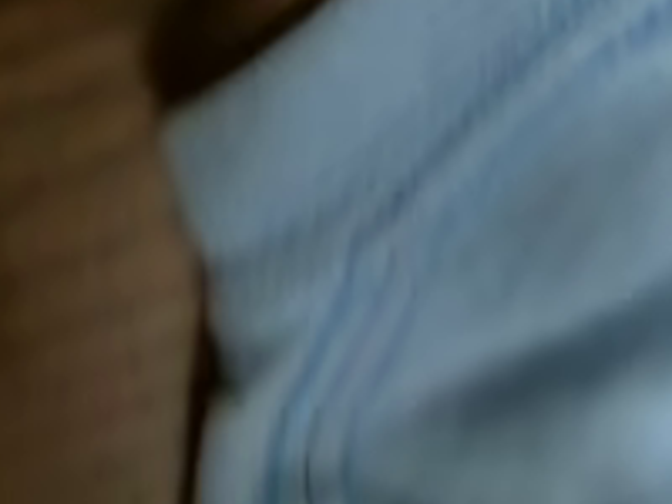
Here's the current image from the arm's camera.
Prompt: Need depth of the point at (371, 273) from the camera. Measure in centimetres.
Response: 11.4 cm or so.

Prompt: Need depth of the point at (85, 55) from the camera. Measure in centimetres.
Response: 10.0 cm or so.

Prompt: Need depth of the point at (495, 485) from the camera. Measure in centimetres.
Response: 13.0 cm or so.

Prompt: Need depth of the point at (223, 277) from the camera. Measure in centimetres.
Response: 11.2 cm or so.

